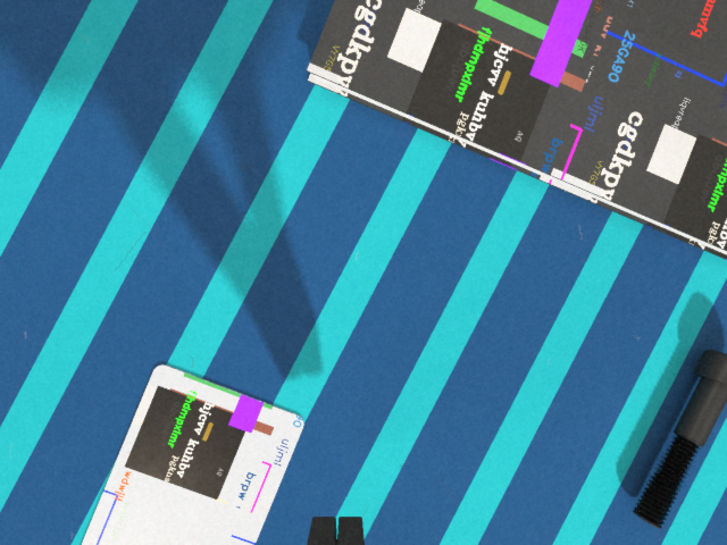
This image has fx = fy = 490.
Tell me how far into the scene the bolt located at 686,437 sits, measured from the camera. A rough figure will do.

17 centimetres

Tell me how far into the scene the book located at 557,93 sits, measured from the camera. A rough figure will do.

16 centimetres

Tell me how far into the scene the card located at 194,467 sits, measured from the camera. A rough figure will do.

17 centimetres

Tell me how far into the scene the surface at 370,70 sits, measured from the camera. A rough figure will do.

16 centimetres

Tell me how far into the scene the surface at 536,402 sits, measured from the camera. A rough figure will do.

18 centimetres

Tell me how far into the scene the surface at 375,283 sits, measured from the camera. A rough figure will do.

17 centimetres

